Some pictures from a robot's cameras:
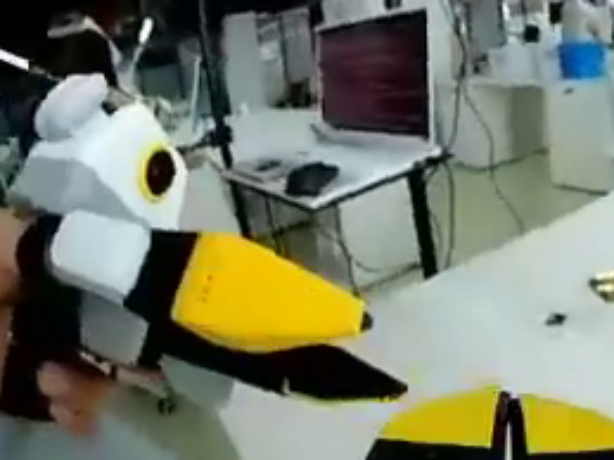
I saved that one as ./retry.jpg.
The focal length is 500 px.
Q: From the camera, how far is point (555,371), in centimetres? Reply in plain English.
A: Estimated at 40.5 cm.
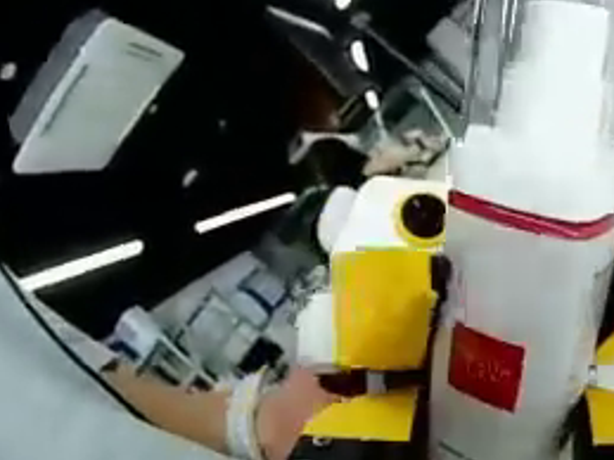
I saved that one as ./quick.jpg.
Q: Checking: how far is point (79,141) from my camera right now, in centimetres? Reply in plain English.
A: That's 281.1 cm.
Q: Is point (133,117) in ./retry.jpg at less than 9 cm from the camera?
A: No
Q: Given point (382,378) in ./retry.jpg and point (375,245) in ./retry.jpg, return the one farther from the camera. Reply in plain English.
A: That's point (375,245) in ./retry.jpg.
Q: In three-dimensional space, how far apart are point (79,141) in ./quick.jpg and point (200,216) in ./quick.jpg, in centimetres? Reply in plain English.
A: I'd say 292.1 cm.
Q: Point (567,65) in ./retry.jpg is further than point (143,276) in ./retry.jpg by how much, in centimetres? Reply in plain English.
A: 248.9 cm, approximately.
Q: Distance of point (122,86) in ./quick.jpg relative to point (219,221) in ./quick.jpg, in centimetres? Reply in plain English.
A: Straight line: 305.4 cm.
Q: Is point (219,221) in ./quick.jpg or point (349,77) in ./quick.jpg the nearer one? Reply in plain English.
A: Point (349,77) in ./quick.jpg, I think.
